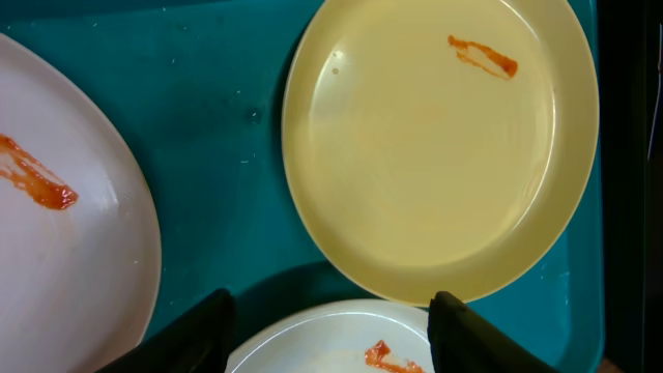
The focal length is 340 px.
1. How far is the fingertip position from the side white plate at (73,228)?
around 123 millimeters
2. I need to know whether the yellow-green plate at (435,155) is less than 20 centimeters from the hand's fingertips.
yes
